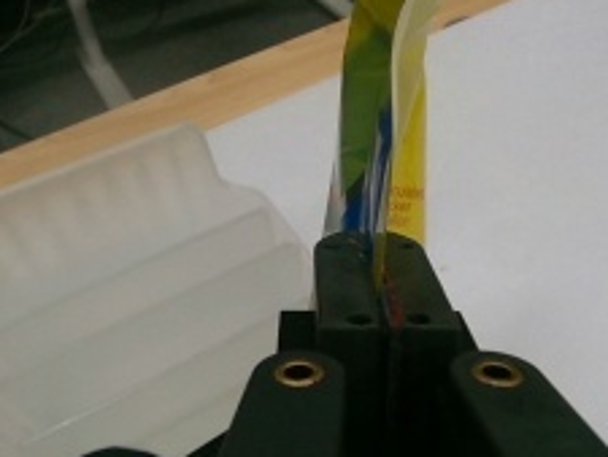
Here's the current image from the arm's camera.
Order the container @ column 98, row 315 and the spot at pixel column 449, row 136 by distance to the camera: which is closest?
container @ column 98, row 315

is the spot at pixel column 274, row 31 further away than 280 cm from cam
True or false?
False.

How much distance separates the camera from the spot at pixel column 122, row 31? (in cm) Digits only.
176.4

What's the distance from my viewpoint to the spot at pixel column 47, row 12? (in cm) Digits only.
172.1

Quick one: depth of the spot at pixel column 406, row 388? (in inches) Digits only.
3.2

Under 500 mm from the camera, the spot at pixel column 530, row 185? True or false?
True.

